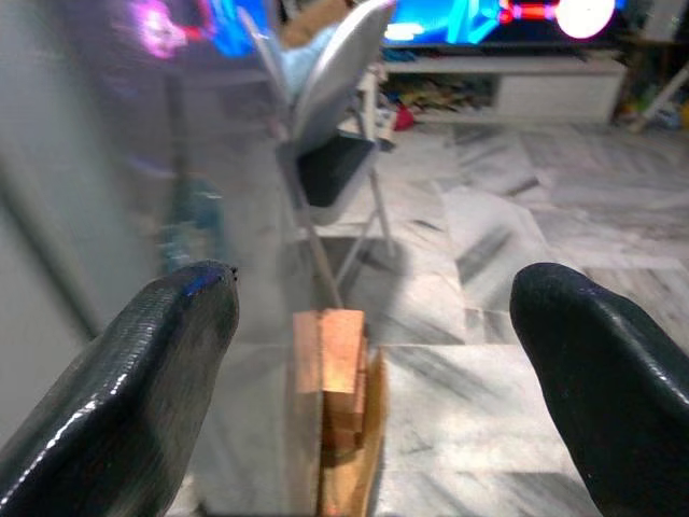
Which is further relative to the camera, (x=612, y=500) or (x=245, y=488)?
(x=245, y=488)

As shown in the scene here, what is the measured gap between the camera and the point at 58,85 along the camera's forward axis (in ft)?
0.460

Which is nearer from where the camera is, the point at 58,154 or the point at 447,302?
the point at 58,154

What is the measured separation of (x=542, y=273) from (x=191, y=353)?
6.8cm

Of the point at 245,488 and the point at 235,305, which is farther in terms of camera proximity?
the point at 245,488

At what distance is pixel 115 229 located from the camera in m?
0.167

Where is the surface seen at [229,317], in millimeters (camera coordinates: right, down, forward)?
(-26, 13, 98)

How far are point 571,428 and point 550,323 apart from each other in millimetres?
20

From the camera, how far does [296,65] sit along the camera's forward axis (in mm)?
734

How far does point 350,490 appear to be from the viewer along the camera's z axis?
0.804 m

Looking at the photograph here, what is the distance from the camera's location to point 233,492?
0.304m

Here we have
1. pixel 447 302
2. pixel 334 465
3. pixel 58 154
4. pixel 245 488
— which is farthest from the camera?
pixel 447 302

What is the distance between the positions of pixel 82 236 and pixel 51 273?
23mm

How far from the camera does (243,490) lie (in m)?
0.321

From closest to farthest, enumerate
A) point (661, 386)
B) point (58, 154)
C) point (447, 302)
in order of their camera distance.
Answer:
point (661, 386) → point (58, 154) → point (447, 302)

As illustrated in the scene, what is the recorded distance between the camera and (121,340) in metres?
0.063

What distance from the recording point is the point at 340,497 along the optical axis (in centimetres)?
79.9

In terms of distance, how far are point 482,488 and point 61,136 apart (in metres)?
0.902

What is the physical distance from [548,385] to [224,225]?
0.741 ft

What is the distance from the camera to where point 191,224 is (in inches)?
8.78

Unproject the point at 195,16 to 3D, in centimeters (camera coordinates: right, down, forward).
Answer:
(-8.5, -13.5, 24.2)

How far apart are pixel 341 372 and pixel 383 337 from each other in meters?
0.332

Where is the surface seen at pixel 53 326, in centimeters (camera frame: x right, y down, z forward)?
(-12.8, 3.0, 19.0)
